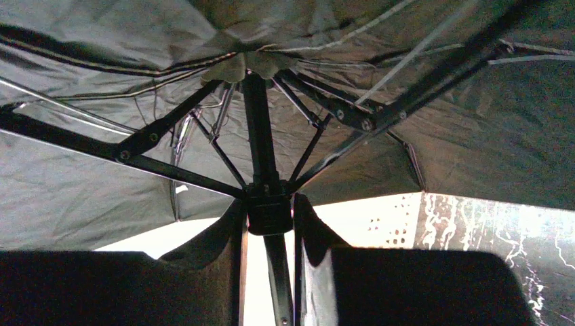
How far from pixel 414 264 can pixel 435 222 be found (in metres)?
0.633

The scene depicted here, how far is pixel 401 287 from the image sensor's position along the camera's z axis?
3.1cm

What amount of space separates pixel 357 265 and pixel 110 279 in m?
0.029

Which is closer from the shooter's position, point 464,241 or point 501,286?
point 501,286

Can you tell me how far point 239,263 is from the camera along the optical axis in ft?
0.336

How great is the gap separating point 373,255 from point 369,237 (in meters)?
0.713

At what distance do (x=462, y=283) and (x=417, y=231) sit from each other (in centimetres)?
64.6

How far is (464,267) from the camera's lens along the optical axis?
0.032 meters

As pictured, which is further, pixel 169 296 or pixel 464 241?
pixel 464 241

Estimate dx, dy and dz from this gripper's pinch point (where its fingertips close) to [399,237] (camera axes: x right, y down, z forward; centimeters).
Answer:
(24.6, 13.6, 48.0)

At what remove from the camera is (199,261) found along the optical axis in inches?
2.60

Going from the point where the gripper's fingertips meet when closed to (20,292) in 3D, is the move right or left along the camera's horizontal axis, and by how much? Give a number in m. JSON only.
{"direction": "left", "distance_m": 0.020}

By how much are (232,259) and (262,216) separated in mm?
49

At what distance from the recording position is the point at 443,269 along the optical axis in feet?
0.105

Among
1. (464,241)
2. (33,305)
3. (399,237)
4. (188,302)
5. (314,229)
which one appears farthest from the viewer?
(399,237)

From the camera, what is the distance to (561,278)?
1.238ft

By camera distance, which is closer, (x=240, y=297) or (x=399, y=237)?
(x=240, y=297)

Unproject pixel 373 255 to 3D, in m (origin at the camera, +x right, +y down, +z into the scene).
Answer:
(0.010, 0.010, 0.034)

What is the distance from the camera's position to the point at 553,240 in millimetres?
409

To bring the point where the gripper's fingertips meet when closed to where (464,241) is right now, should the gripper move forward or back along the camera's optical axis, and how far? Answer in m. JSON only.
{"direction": "forward", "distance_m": 0.366}

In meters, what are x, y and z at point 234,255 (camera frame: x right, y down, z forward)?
(-0.017, 0.028, 0.092)

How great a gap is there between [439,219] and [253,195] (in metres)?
0.563

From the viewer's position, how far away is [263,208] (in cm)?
13.6

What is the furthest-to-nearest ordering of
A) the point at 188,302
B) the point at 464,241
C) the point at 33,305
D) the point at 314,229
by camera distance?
1. the point at 464,241
2. the point at 314,229
3. the point at 188,302
4. the point at 33,305

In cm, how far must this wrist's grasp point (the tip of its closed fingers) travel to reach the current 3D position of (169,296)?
10.1

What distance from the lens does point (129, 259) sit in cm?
3.8

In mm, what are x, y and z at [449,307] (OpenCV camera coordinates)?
(16, 14, 30)
